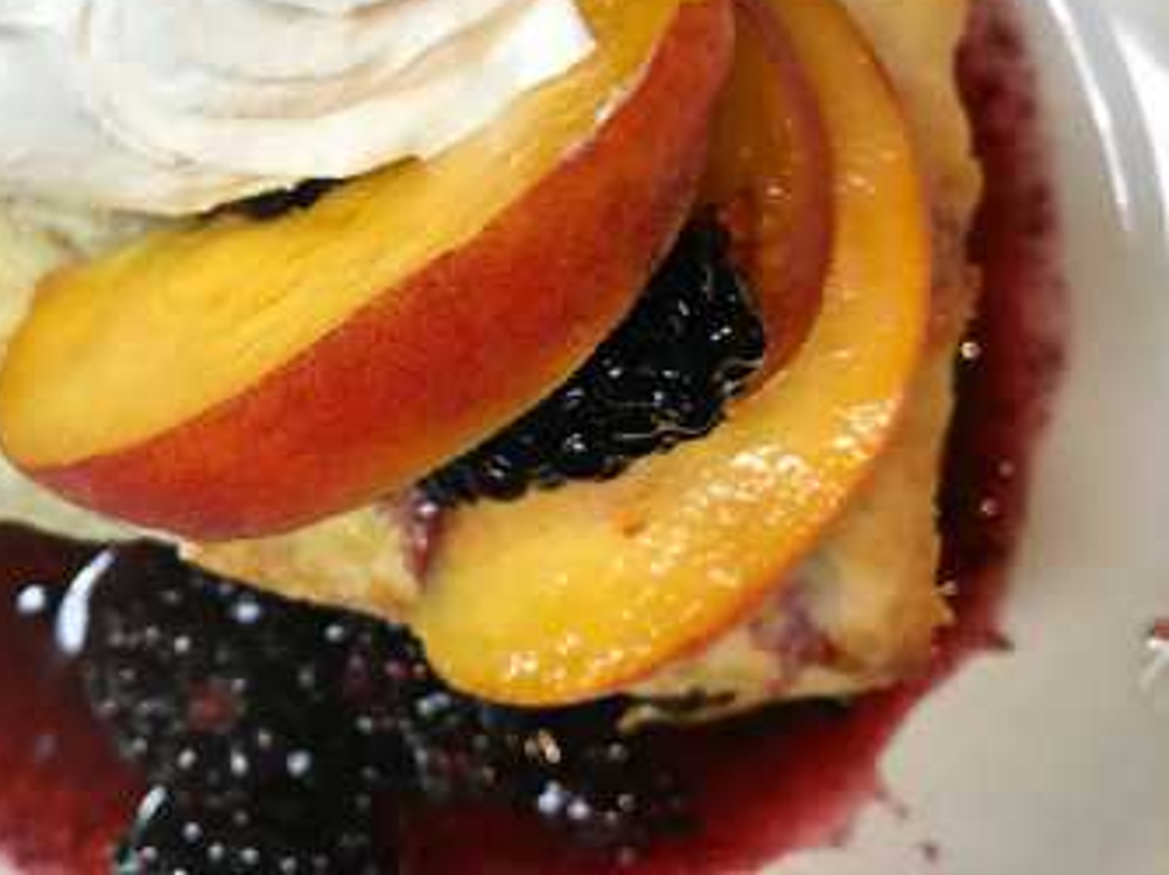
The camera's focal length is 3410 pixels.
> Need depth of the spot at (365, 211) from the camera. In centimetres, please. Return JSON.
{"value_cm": 24.7}
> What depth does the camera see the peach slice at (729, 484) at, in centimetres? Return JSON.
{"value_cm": 26.4}
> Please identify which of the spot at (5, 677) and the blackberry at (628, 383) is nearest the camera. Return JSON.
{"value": "blackberry at (628, 383)"}
